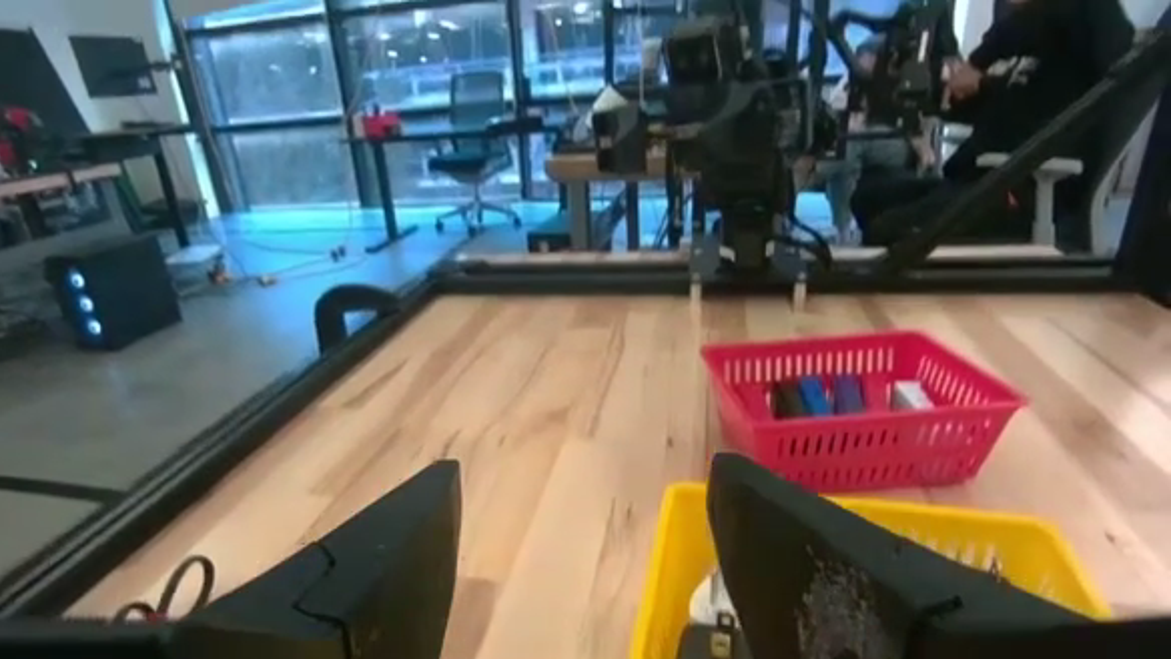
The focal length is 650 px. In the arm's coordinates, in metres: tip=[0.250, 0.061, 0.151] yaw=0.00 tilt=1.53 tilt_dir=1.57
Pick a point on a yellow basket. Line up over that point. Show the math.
Yellow basket: pixel (977, 537)
Where the gripper would land: below the picture
Gap right in the picture ≈ 0.160 m
Gap up in the picture ≈ 0.120 m
Picture right, in the arm's axes = (cos(yaw), sin(yaw)) = (cos(0.00), sin(0.00)) = (1.000, 0.000)
Picture up, in the arm's axes = (-sin(yaw), cos(yaw)) = (0.000, 1.000)
Move = gap right × picture right + gap up × picture up = 0.160 × (1.000, 0.000) + 0.120 × (0.000, 1.000) = (0.160, 0.120) m
New position = tip + move = (0.250, 0.061) + (0.160, 0.120) = (0.410, 0.181) m
Distance to move = √(0.160² + 0.120²) = 0.200 m
Lined up to begin with (within 0.02 m)? 0.200 ≥ 0.02, so no
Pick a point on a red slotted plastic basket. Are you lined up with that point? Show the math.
Red slotted plastic basket: pixel (875, 449)
Where the gripper would land: below the picture
Gap right in the picture ≈ 0.167 m
Gap up in the picture ≈ 0.216 m
Picture right, in the arm's axes = (cos(yaw), sin(yaw)) = (cos(0.00), sin(0.00)) = (1.000, 0.000)
Picture up, in the arm's axes = (-sin(yaw), cos(yaw)) = (0.000, 1.000)
Move = gap right × picture right + gap up × picture up = 0.167 × (1.000, 0.000) + 0.216 × (0.000, 1.000) = (0.167, 0.216) m
New position = tip + move = (0.250, 0.061) + (0.167, 0.216) = (0.417, 0.277) m
Distance to move = √(0.167² + 0.216²) = 0.273 m
Lined up (within 0.02 m)? 0.273 ≥ 0.02, so no
